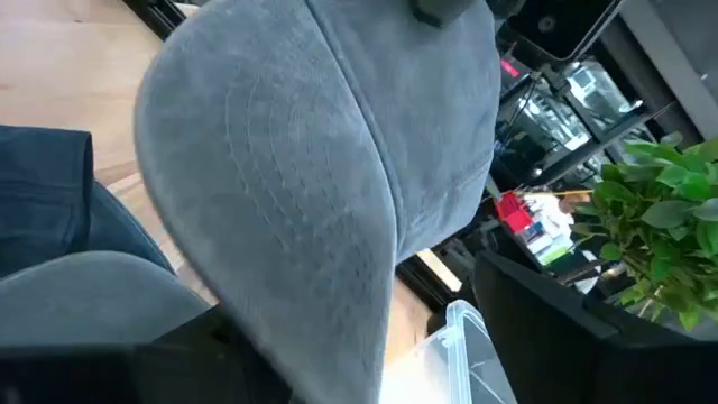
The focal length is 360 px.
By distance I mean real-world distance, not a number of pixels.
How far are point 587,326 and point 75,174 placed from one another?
27.9 cm

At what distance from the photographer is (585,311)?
0.07 m

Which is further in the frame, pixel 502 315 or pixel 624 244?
pixel 624 244

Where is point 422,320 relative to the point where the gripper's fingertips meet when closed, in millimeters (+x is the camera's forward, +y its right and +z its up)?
(452, 74, -160)

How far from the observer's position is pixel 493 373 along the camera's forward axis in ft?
1.10

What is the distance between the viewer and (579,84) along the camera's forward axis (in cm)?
301.1

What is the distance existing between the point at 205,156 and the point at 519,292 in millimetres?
72

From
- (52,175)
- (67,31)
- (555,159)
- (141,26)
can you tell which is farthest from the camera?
(555,159)

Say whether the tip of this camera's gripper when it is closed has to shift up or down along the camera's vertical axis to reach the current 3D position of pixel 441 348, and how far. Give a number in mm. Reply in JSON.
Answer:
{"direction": "down", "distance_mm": 94}

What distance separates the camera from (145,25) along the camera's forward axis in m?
0.49

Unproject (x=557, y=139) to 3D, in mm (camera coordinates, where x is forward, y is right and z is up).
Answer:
(3142, 1638, 561)

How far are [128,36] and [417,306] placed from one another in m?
0.55

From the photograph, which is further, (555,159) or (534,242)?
(555,159)

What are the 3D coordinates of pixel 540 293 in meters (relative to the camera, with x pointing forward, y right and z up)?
(0.077, 0.037, -0.019)

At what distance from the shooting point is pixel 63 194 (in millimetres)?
219

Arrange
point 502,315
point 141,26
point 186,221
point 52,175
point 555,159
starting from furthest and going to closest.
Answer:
point 555,159, point 141,26, point 52,175, point 502,315, point 186,221

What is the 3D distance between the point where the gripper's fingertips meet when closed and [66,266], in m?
0.20

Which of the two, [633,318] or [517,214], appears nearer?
[633,318]

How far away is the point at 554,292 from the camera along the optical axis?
78mm

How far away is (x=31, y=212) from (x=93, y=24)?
1.068ft

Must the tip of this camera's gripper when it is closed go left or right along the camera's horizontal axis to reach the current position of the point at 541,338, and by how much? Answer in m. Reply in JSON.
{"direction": "right", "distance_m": 0.025}

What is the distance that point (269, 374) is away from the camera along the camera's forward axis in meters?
0.07

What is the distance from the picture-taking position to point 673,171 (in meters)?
0.37

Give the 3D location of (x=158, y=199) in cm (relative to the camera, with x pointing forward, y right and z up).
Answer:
(6.6, -3.8, 0.1)

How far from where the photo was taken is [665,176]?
374 millimetres

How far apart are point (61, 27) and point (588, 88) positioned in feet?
11.42

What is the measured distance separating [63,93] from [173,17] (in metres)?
0.26
